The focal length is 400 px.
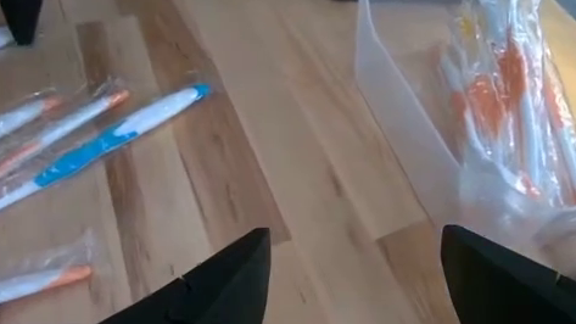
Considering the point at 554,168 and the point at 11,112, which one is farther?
the point at 11,112

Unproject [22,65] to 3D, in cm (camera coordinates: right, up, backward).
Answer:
(-18.6, 6.8, -29.6)

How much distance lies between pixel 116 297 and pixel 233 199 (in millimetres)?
79

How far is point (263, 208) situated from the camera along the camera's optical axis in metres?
0.23

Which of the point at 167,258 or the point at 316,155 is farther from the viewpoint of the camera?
the point at 316,155

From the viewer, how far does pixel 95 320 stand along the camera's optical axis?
198mm

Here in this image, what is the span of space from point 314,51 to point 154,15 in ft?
0.45

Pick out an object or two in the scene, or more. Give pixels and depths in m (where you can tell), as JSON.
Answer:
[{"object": "clear bin", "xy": [415, 76]}, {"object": "loose toothbrushes", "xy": [72, 163], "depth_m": 0.246}]

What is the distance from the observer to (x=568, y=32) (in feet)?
1.08

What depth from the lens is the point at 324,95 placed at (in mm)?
291

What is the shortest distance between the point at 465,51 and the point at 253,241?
0.24 m

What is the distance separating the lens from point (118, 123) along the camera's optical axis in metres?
0.26

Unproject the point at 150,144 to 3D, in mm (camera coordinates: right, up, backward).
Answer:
(-87, 11, -260)

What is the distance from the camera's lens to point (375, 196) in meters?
0.24

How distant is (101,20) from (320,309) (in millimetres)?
281

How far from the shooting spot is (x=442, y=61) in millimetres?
293

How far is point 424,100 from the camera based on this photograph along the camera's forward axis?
292 millimetres
